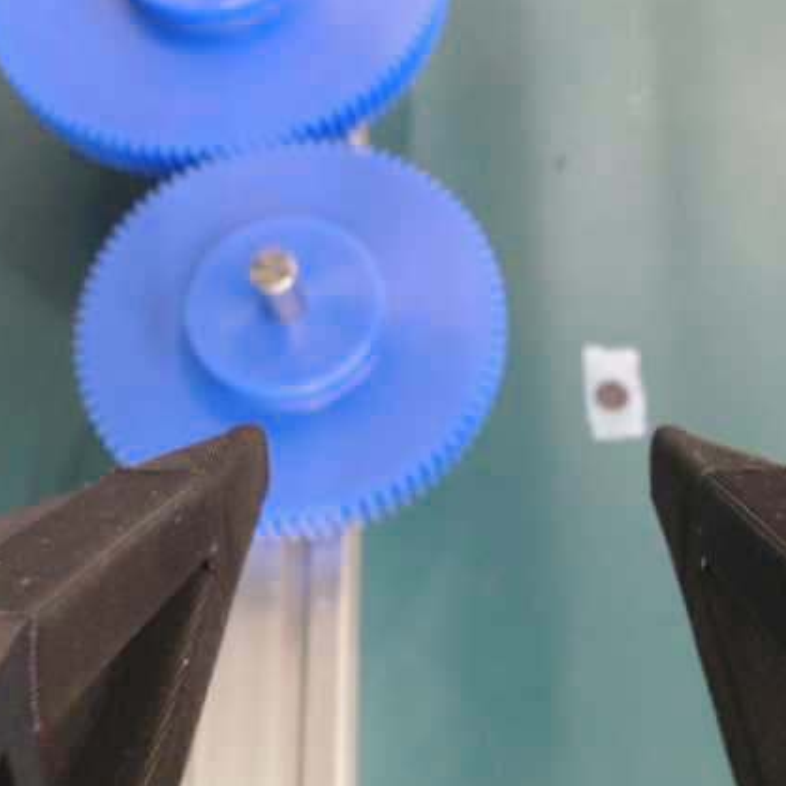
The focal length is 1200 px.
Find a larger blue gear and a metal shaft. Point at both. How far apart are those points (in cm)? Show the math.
Larger blue gear: at (211, 49), depth ≈ 38.0 cm
Metal shaft: at (273, 271), depth ≈ 31.6 cm
Difference in the image plane ≈ 8.4 cm
Depth difference = 38.0 - 31.6 = 6.4 cm
Total distance = sqrt(difference in the image plane^2 + depth difference^2) = sqrt(8.4^2 + 6.4^2) = 10.6 cm
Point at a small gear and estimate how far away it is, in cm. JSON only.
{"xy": [292, 333], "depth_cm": 32.9}
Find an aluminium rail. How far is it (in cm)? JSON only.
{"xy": [286, 700], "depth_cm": 34.5}
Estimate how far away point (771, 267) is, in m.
0.406
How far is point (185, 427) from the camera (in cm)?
32.8
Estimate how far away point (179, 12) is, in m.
0.374
